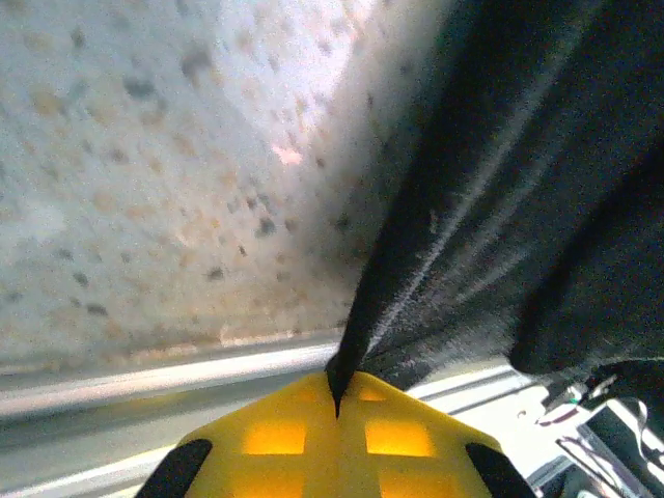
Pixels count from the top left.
Looking at this photo, is the metal rail @ x=156, y=374 farther from the camera than point x=182, y=193? Reply YES or NO. -> YES.
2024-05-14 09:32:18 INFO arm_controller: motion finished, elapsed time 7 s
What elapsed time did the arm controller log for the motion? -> The logged elapsed time was 7 s.
From this vantage point, how far off is point x=231, y=415? (Unit: cm) Leave out the unit. -> 7.1
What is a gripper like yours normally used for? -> Grasping and holding objects
Say how far the metal rail @ x=156, y=374 is from point x=115, y=206. (Unit: cm) Leave out the unit. -> 4.4
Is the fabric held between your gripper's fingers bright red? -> No, the fabric between the fingers is black.
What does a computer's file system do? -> It organises how files are stored, named and found on a storage device.
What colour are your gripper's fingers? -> Yellow, with some black
From this vantage point, how far off is point x=258, y=266? (Unit: cm) Leave out the unit. -> 7.9
